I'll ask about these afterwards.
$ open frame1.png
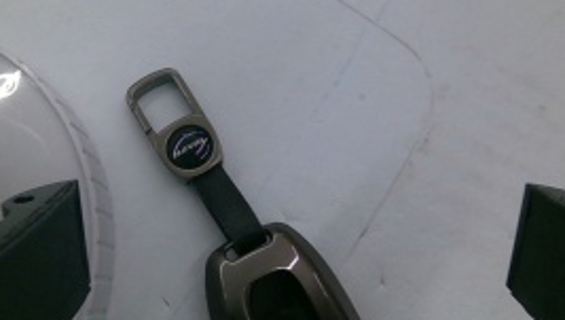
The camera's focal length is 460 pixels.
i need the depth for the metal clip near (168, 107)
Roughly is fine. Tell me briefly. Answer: I'd say 16 cm.
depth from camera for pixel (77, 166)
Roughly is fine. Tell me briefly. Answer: Maybe 14 cm.
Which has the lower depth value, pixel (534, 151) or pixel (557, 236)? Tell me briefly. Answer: Pixel (557, 236) sits closer.
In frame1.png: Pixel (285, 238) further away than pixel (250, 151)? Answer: no
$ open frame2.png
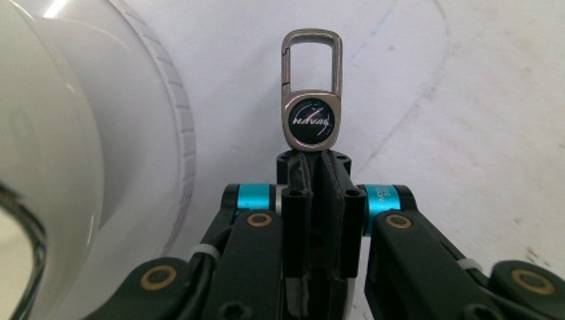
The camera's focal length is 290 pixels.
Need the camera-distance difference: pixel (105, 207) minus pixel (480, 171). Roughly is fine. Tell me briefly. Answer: I'd say -2 cm.
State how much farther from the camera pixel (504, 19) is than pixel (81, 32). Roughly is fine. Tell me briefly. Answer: Roughly 2 cm farther from the camera.
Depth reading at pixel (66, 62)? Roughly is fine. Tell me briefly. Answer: Around 11 cm.
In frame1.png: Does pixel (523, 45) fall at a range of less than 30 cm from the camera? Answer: yes
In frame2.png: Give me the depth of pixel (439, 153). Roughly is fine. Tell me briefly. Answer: Around 14 cm.
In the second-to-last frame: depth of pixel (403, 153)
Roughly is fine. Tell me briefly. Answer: Roughly 17 cm.
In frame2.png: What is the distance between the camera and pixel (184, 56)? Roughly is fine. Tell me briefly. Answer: Maybe 13 cm.
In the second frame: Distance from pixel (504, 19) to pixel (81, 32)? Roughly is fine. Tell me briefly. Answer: 18 cm
